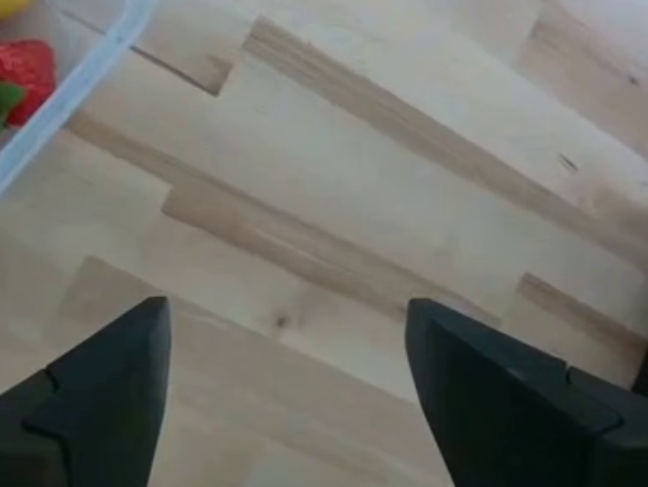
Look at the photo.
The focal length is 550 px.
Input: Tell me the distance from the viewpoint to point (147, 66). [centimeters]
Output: Maybe 23.0 cm.
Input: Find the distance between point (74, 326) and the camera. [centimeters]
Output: The camera is 22.8 cm from point (74, 326).
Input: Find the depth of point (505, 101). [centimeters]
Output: That's 29.4 cm.
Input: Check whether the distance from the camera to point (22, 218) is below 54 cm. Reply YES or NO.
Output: YES
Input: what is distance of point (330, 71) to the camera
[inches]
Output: It's about 10.2 in away.
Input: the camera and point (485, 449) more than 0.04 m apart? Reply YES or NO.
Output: YES
